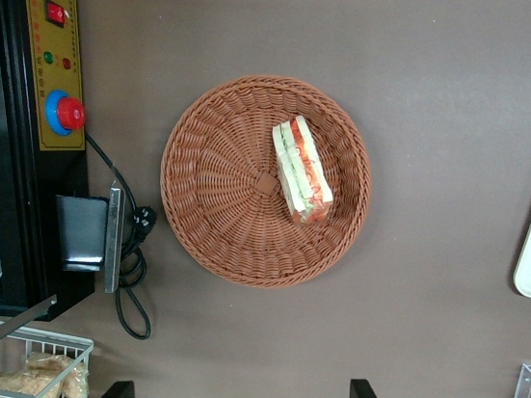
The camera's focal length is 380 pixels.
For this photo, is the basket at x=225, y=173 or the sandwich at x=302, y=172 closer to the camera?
the sandwich
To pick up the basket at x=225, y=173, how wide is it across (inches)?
11.4 inches
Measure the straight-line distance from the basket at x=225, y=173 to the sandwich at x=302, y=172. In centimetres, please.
14.7 centimetres
